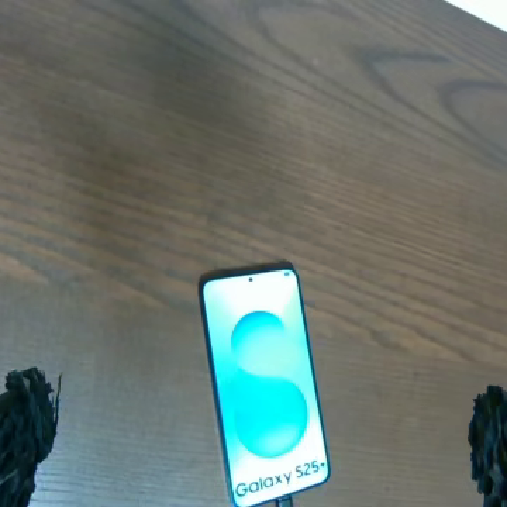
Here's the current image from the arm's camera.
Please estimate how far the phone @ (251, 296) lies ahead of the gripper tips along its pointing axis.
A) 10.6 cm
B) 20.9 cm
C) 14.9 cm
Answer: B
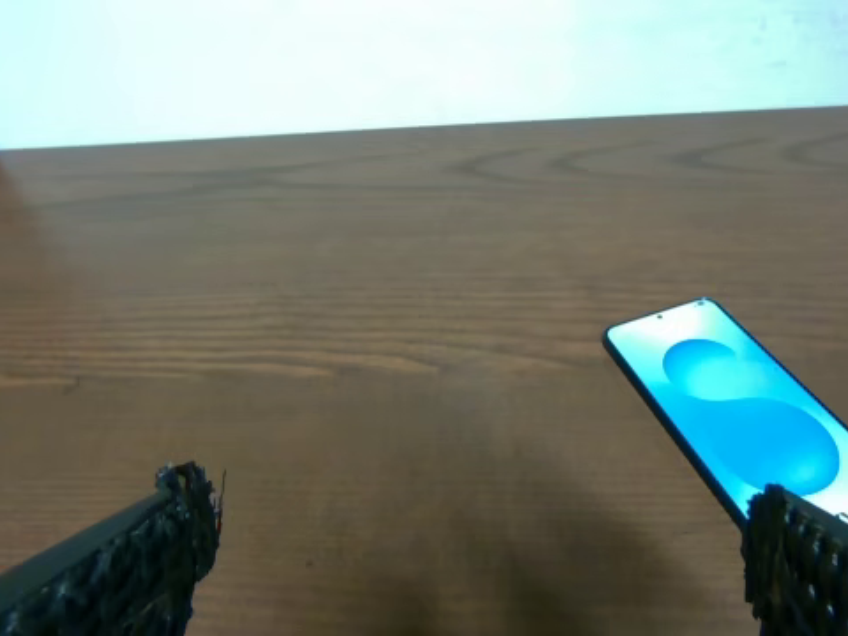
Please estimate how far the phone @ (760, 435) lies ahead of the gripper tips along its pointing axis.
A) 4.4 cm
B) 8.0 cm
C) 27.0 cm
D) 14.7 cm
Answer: D
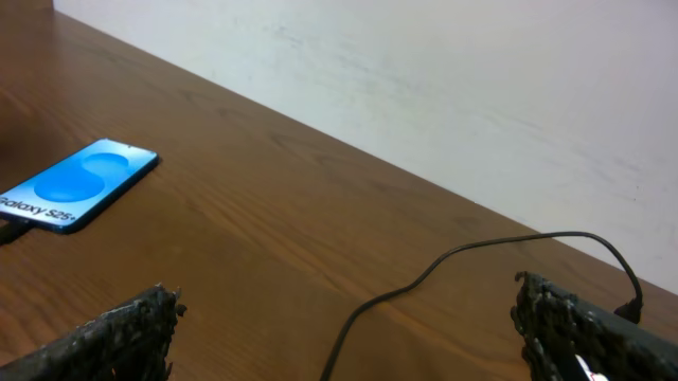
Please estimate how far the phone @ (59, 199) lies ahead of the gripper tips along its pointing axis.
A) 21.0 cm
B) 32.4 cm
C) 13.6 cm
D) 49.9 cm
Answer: A
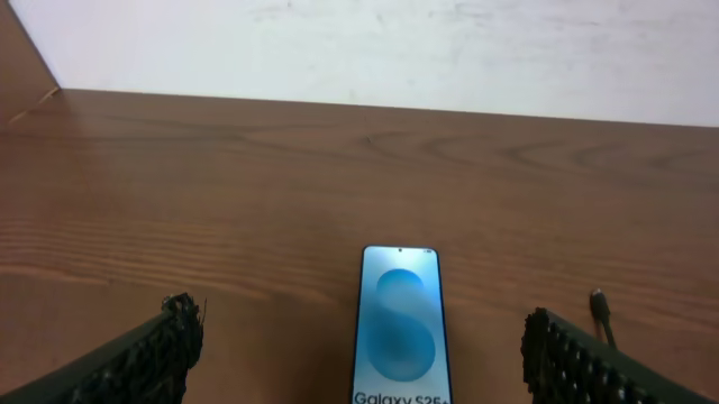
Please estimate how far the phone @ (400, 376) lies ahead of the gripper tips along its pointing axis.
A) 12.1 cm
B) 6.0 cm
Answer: A
